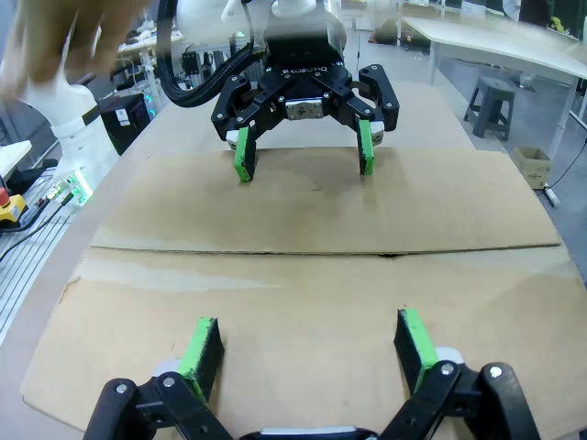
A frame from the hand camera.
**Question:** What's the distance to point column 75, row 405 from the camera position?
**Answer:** 11.9 centimetres.

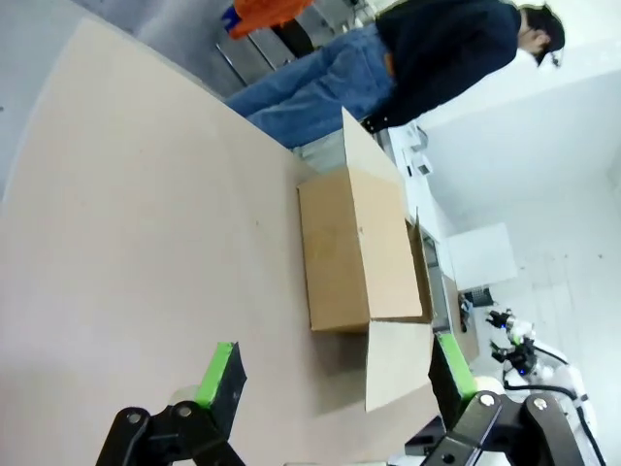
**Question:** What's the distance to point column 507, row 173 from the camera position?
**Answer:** 246.0 centimetres.

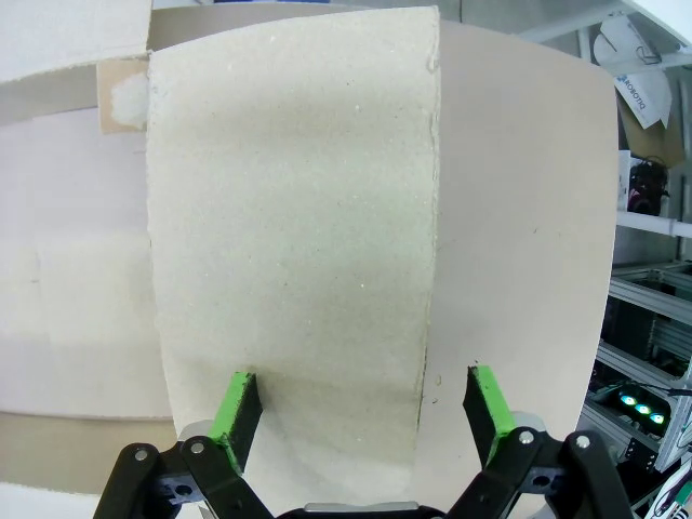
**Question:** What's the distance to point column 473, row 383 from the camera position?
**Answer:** 12.9 centimetres.

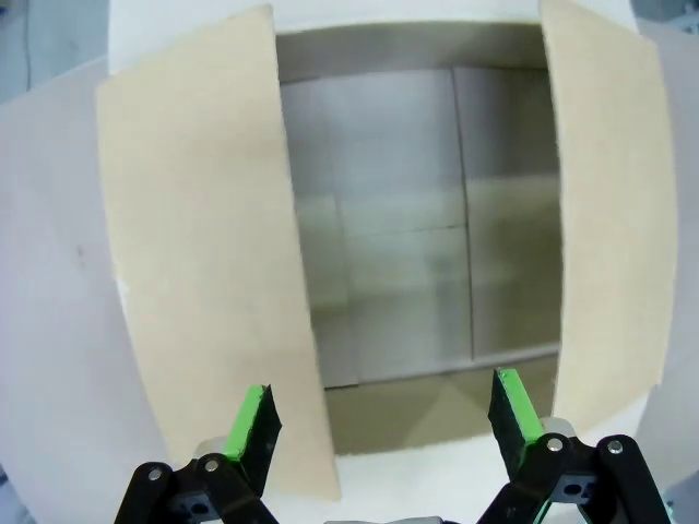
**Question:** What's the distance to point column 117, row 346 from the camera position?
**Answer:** 32.5 centimetres.

